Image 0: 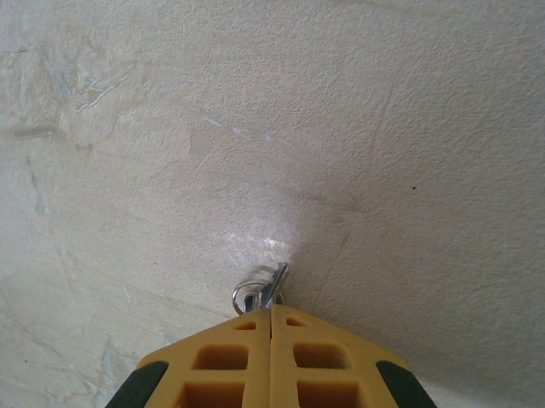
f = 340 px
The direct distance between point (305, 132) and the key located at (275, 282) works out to 4.3 cm.
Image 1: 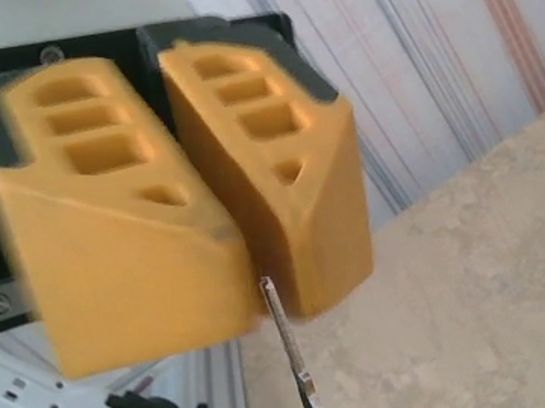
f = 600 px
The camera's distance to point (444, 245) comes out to 59.7 cm.
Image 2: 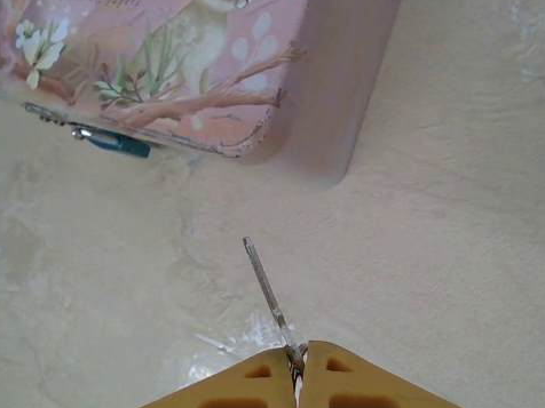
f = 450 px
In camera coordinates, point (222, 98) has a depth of 15.1 cm.
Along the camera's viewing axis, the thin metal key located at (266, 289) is 22.7 cm out.
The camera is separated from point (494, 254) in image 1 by 54.2 cm.
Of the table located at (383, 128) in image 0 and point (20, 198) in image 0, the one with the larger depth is point (20, 198) in image 0.
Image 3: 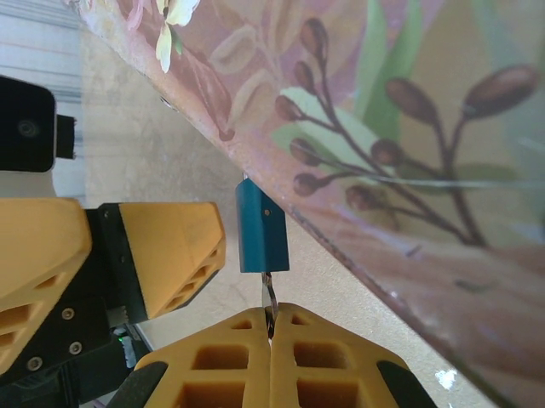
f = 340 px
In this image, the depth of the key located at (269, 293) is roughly 8.9 cm.
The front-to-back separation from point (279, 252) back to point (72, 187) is 51.6 cm.
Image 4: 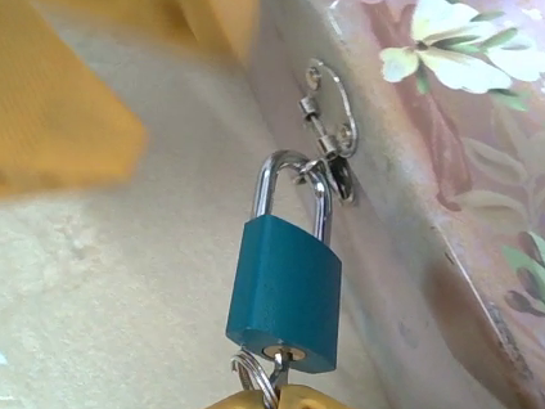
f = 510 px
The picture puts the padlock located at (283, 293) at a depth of 8.6 cm.
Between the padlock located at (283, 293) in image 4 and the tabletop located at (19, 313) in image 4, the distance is 11.3 cm.
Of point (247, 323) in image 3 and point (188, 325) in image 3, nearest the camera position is point (247, 323) in image 3.
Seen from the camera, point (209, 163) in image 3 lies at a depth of 22.8 cm.
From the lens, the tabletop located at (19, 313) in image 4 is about 15.9 cm away.
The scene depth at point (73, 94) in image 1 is 10.4 cm.
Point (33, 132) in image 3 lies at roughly 15.6 cm from the camera.
